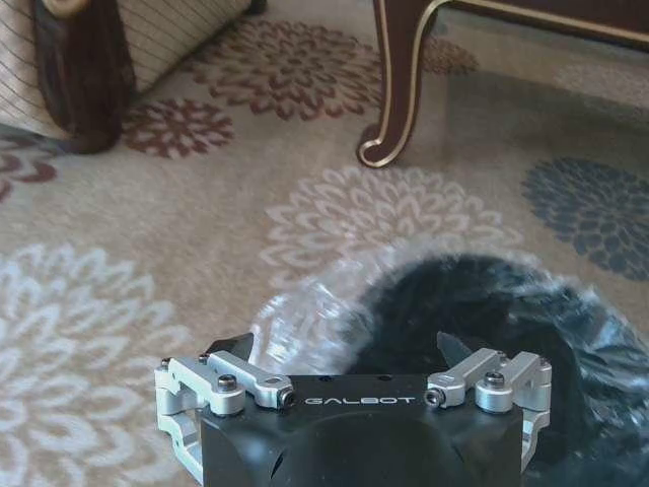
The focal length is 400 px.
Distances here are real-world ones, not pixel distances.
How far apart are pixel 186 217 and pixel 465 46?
1.130 meters

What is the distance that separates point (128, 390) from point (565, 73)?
1.453 meters

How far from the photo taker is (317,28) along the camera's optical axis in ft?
3.977

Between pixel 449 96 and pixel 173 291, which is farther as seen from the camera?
pixel 449 96

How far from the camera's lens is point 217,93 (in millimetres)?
885

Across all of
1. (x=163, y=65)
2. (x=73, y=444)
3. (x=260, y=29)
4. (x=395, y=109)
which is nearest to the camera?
(x=73, y=444)

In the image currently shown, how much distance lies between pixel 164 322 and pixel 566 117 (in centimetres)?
109.5

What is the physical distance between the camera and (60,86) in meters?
0.567

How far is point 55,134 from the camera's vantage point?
61.6cm

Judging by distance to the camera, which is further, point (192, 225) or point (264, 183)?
point (264, 183)

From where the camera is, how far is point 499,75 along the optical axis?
1.165 metres

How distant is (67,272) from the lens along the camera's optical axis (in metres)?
0.534

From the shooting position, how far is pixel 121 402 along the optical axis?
1.430 feet

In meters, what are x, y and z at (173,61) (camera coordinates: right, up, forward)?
(-0.324, 0.402, 0.846)

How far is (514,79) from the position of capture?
1.163m

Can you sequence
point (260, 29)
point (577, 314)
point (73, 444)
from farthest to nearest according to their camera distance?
point (260, 29)
point (73, 444)
point (577, 314)

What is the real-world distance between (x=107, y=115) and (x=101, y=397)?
47.2 cm

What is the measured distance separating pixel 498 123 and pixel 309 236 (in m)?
0.629

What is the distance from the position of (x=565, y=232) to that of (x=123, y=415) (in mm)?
757

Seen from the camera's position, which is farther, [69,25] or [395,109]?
[395,109]

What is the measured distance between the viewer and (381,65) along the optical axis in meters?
0.651

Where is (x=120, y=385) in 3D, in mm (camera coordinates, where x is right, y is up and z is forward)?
(-232, -153, 448)

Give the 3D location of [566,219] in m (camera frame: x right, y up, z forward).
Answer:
(0.460, 0.057, 0.756)
